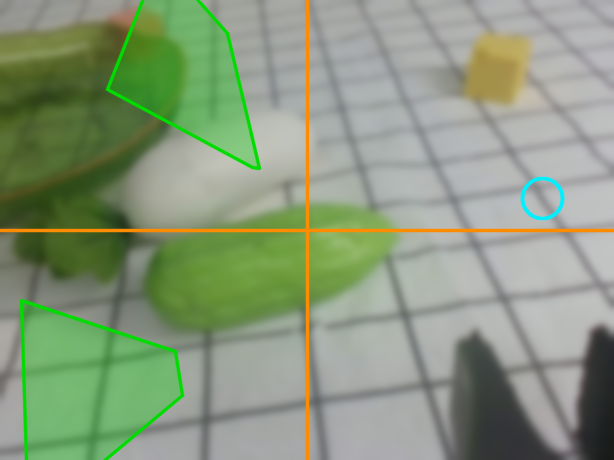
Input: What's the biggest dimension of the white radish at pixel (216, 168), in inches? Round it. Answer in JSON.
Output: {"value_in": 5}
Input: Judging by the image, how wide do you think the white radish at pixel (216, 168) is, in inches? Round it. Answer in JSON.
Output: {"value_in": 2}
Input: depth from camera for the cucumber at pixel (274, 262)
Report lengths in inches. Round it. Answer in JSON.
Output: {"value_in": 10}
